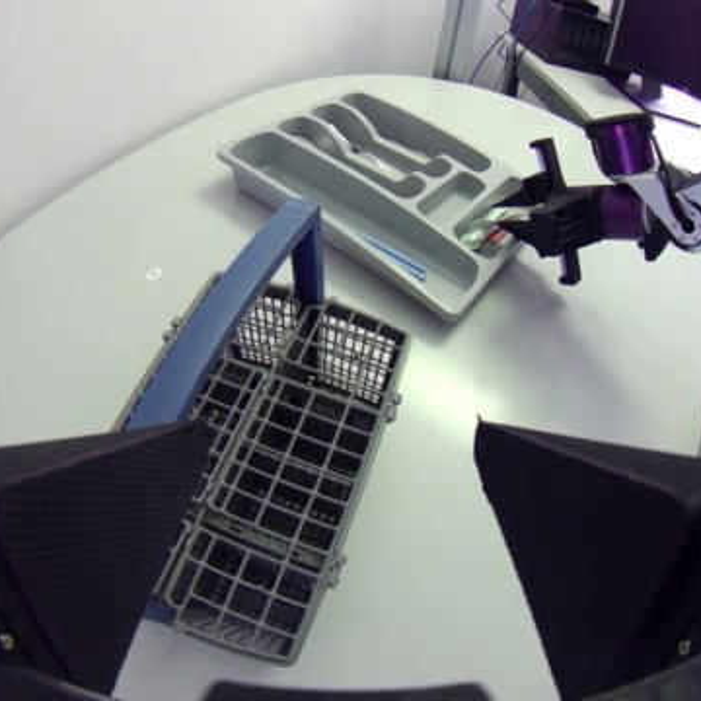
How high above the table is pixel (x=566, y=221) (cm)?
about 12.5 centimetres
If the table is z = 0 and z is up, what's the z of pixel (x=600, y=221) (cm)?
about 13.1 centimetres
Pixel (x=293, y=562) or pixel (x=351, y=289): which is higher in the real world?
pixel (x=293, y=562)
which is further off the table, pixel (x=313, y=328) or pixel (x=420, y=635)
pixel (x=313, y=328)
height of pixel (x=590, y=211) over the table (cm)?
about 13.5 centimetres
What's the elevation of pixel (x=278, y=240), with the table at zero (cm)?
about 21.4 centimetres
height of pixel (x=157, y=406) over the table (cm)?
about 21.6 centimetres
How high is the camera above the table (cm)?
about 35.2 centimetres
